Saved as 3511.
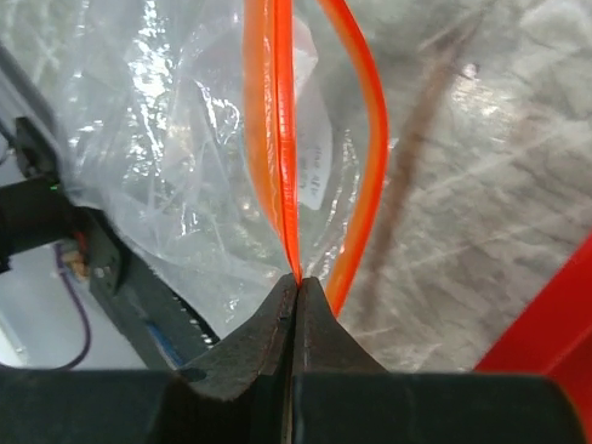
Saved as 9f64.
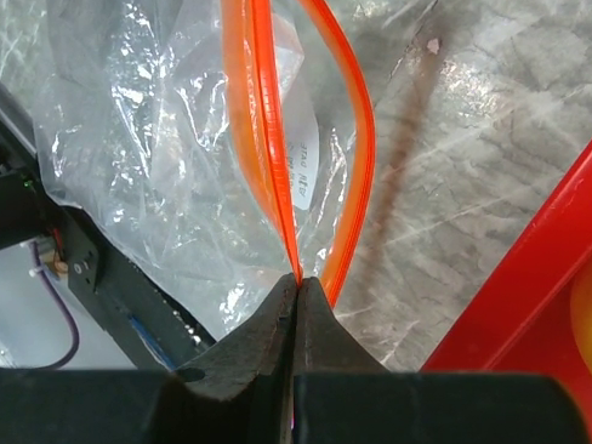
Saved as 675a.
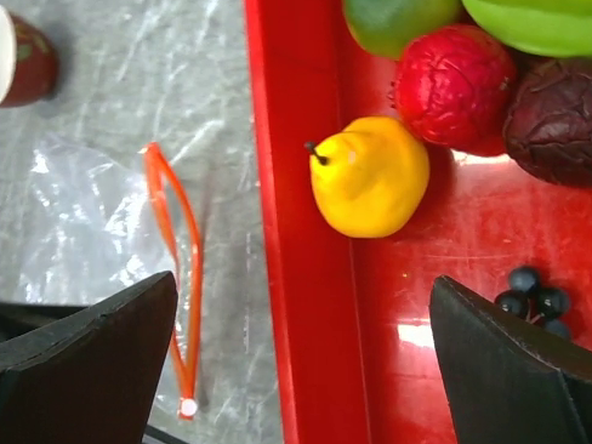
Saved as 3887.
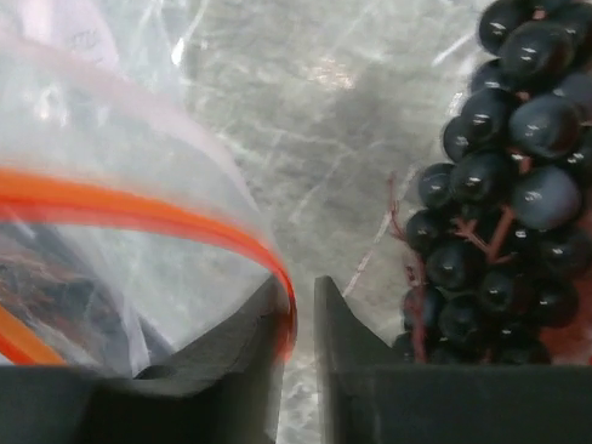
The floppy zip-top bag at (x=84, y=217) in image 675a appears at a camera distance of 56.8 centimetres.
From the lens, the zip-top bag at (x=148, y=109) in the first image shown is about 33.7 centimetres away.
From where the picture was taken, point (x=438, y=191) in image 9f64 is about 19.9 centimetres away.
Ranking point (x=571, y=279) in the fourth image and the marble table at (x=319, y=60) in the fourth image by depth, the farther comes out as the marble table at (x=319, y=60) in the fourth image.
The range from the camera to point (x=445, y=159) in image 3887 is 18.5 centimetres.
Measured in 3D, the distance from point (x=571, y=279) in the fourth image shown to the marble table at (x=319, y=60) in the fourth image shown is 13.1 centimetres.
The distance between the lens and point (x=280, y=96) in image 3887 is 22.2 centimetres.
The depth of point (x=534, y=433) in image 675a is 7.6 centimetres.
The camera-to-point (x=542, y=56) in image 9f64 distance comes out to 15.6 centimetres.
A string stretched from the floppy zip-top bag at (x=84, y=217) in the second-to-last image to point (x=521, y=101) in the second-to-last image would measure 49.8 centimetres.
